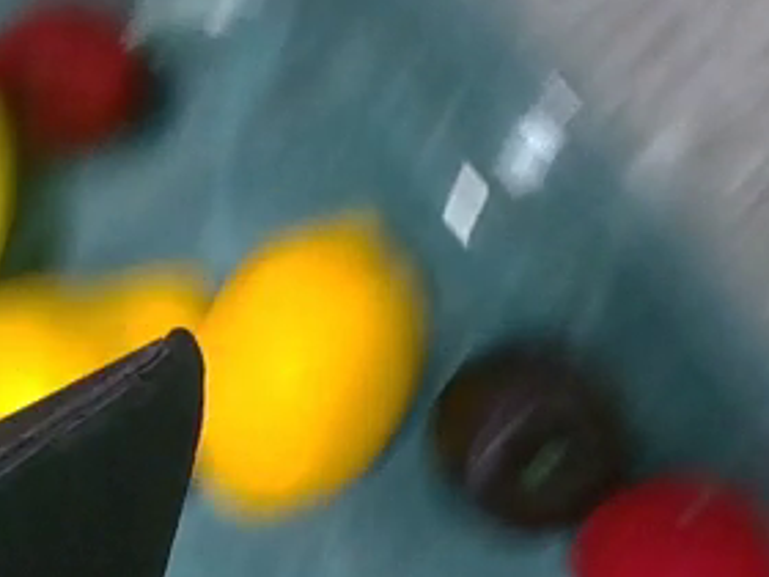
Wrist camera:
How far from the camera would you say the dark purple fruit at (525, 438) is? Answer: Approximately 32 cm.
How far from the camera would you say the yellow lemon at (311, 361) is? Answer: Approximately 31 cm.
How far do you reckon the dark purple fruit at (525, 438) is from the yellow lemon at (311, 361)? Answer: They're about 7 cm apart.
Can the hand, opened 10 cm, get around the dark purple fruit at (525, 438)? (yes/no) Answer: Yes.
